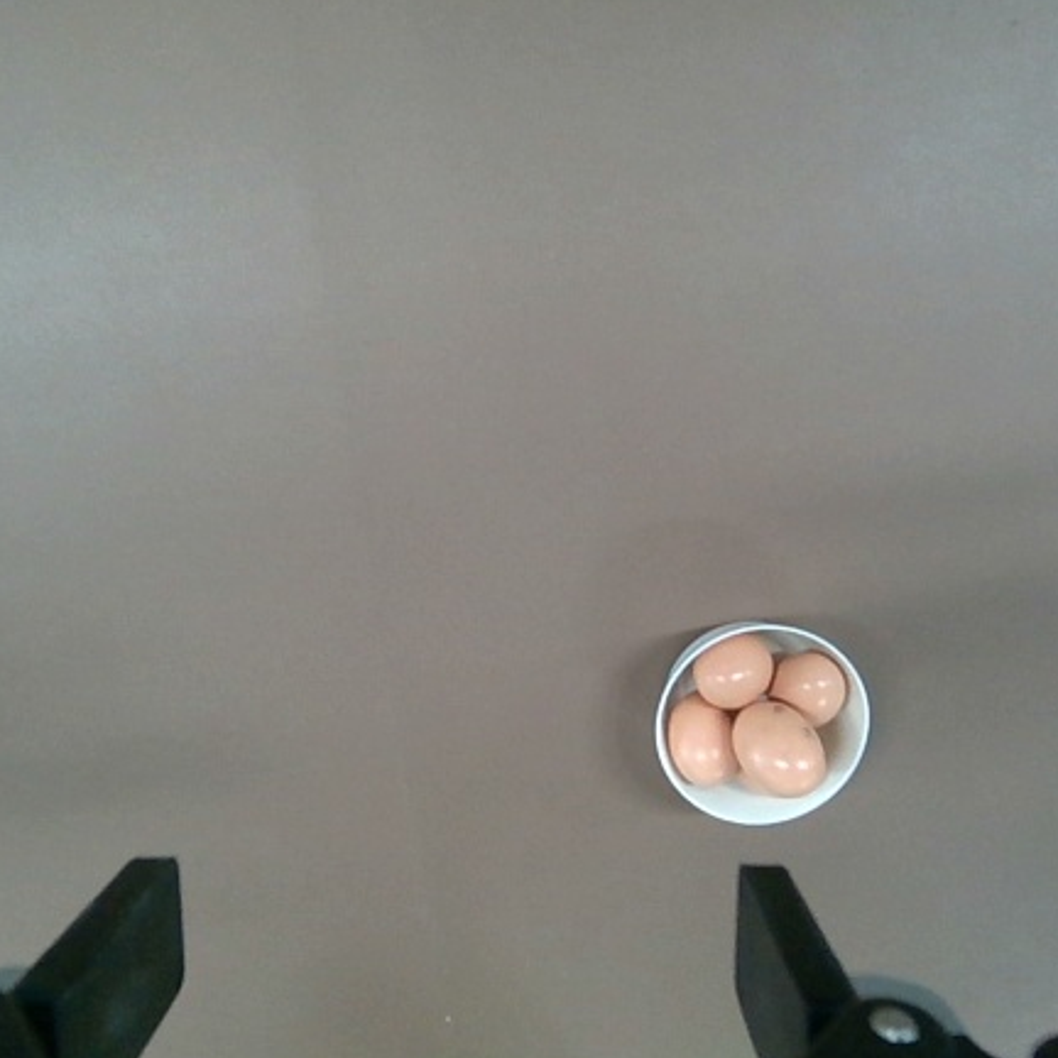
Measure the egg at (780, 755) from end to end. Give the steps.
True size ~ 5.2 cm
Edges: (764, 700), (793, 796)
Size in the image = sqrt((793 - 764)**2 + (796 - 700)**2) = 100 px
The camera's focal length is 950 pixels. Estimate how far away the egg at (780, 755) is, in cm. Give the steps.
Distance = focal length * true size / size in the image = 950 * 5.2 / 100 = 49.4 cm
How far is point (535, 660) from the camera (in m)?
0.56
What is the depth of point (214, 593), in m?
0.55
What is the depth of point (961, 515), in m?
0.54
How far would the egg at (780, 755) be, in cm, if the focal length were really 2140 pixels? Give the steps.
Distance = focal length * true size / size in the image = 2140 * 5.2 / 100 = 111.3 cm
